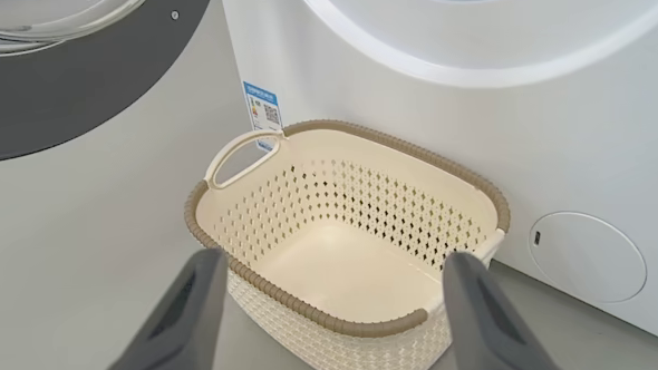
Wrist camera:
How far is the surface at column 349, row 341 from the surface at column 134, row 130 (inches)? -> approximately 24.5 in
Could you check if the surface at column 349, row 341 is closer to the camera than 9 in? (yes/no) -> no
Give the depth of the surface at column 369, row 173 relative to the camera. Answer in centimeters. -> approximately 60.1 cm
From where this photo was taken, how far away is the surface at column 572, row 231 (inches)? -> approximately 18.9 in
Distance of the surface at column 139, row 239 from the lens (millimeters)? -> approximately 688 mm
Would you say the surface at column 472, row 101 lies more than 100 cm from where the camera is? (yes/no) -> no
